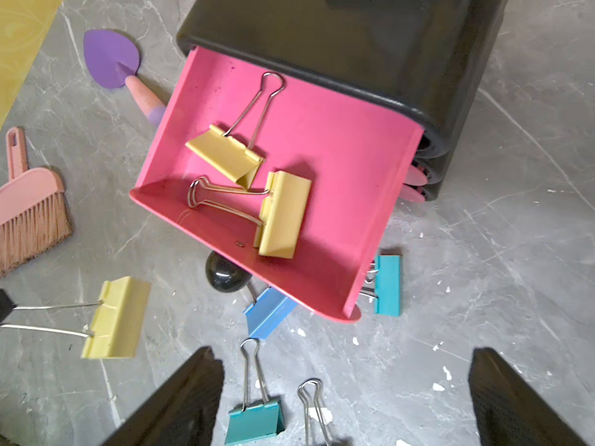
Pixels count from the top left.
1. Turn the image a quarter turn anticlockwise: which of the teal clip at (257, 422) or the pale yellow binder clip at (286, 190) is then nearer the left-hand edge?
the pale yellow binder clip
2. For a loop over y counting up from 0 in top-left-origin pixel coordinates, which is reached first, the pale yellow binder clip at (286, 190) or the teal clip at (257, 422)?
the pale yellow binder clip
